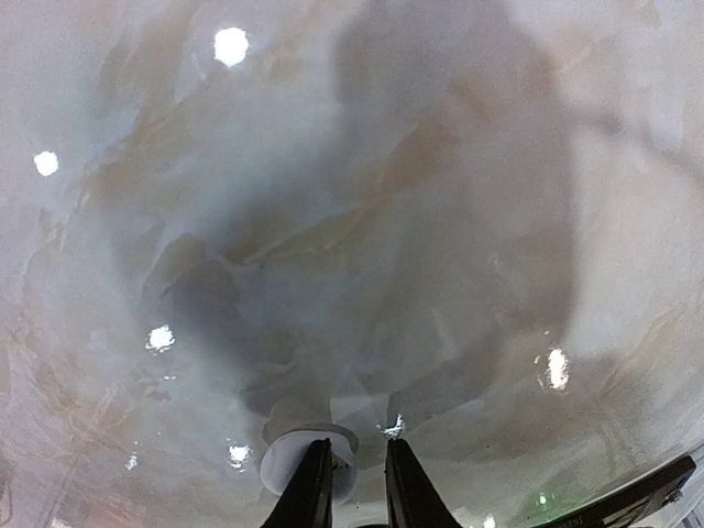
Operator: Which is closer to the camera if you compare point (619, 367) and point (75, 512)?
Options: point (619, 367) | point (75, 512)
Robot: point (619, 367)
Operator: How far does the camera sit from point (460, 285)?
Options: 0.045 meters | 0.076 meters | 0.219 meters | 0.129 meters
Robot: 0.076 meters
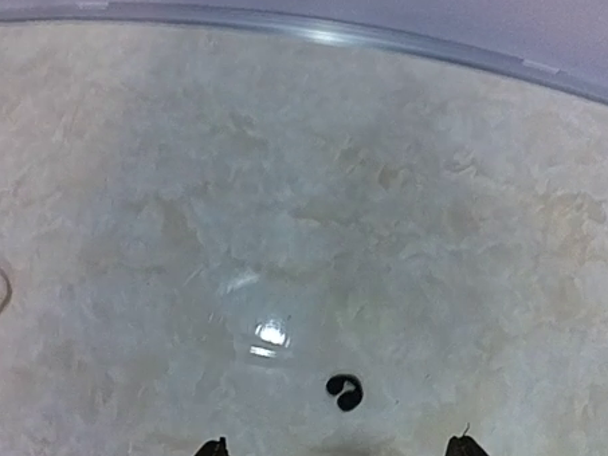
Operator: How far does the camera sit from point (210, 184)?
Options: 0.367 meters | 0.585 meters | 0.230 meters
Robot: 0.367 meters
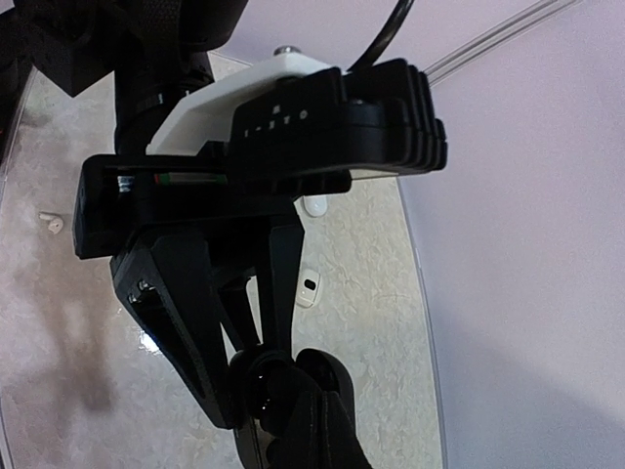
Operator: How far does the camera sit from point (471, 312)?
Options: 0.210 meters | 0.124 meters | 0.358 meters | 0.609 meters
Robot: 0.609 meters
